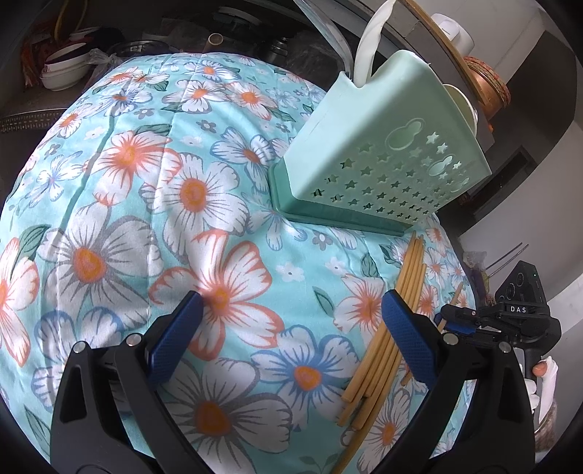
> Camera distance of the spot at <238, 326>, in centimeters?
approximately 10 centimeters
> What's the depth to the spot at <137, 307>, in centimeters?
approximately 8 centimeters
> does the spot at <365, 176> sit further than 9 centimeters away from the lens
yep
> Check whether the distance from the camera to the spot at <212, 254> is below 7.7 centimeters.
nope
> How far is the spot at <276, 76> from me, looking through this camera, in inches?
approximately 11 inches
